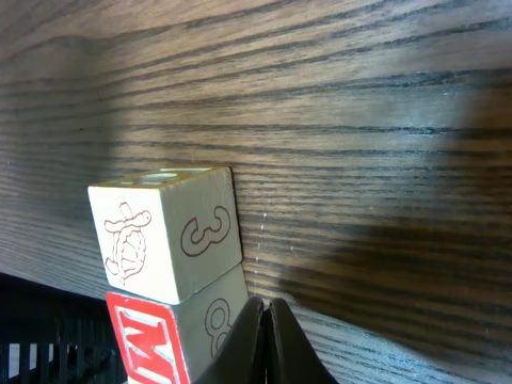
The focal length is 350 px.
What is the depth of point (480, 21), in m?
0.064
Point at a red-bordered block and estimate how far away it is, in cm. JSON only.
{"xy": [143, 320], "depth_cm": 9.4}
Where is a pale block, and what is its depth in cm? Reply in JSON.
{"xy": [164, 213], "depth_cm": 8.2}
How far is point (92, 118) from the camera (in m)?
0.135
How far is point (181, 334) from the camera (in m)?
0.088
